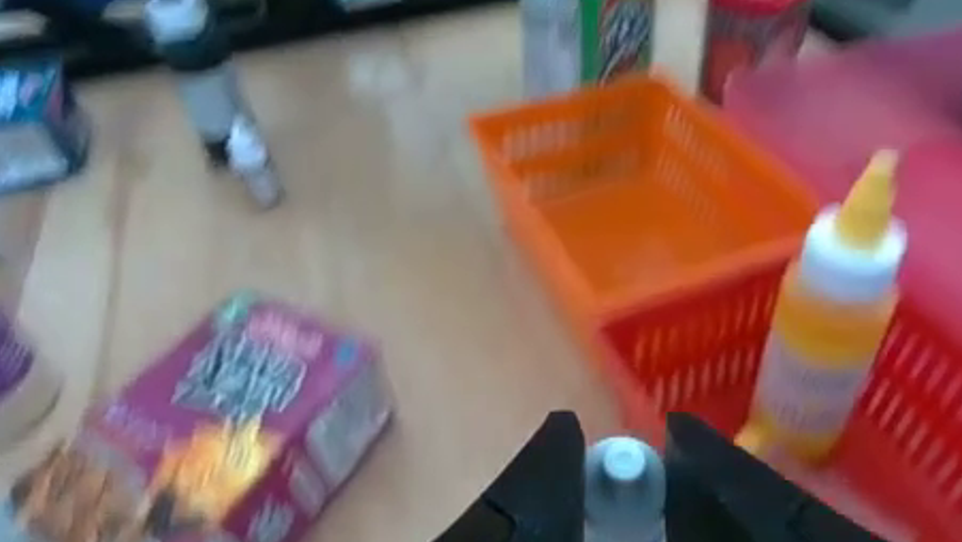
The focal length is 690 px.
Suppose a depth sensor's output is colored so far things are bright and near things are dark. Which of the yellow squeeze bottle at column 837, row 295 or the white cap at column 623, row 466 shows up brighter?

The yellow squeeze bottle

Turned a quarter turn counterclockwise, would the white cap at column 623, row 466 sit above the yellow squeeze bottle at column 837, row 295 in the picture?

No

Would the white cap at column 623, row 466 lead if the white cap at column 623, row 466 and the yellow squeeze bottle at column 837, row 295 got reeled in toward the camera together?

Yes

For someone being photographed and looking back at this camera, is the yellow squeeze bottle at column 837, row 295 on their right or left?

Left

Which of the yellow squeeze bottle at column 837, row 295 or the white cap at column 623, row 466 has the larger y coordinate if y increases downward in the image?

The white cap

